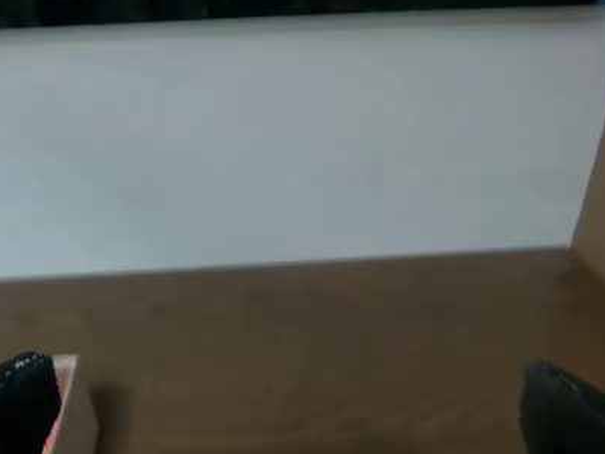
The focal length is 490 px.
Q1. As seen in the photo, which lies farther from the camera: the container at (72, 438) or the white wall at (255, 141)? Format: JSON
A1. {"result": "white wall"}

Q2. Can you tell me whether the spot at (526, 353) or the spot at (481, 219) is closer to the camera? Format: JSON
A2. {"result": "spot at (526, 353)"}

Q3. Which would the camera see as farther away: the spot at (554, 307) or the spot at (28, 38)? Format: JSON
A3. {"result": "spot at (554, 307)"}

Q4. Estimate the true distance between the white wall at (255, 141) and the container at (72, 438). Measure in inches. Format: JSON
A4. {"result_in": 17.4}

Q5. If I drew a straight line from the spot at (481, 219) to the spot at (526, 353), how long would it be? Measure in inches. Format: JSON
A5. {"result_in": 10.0}

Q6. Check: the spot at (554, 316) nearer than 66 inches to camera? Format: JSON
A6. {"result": true}

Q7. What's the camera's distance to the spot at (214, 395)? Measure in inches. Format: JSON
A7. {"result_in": 22.4}

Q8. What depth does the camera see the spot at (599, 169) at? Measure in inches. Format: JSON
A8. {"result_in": 30.8}

